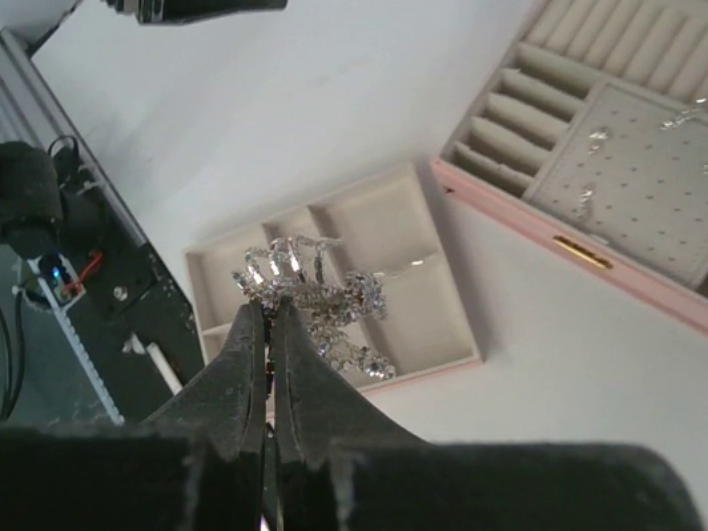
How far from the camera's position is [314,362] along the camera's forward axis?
0.103m

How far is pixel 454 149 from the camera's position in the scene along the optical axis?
41.5cm

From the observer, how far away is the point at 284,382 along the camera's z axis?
93 millimetres

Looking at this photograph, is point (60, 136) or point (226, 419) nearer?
point (226, 419)

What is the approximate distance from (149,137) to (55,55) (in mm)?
188

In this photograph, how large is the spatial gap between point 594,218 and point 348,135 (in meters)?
0.223

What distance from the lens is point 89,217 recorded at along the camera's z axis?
53.8 cm

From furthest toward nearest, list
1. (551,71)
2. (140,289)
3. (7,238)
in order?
(140,289) → (7,238) → (551,71)

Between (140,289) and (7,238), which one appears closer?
(7,238)

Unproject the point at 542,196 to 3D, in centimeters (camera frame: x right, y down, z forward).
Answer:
(12.1, -4.6, 39.4)

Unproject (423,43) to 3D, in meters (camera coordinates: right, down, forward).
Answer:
(0.060, -0.196, 0.512)

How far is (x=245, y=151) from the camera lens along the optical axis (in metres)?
0.542

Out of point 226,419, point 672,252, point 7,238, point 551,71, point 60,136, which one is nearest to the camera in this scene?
point 226,419

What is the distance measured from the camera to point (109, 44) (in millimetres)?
608

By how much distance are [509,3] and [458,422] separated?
0.348 meters

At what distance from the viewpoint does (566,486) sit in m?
0.033

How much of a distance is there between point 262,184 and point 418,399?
23.6 cm

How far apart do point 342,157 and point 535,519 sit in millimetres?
496

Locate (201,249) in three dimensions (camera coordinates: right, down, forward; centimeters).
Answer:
(-14.1, -1.5, 51.7)

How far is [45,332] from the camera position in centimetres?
56.8

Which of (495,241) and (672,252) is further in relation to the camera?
(495,241)

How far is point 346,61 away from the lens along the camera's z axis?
529 millimetres

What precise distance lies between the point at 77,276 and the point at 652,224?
502 mm
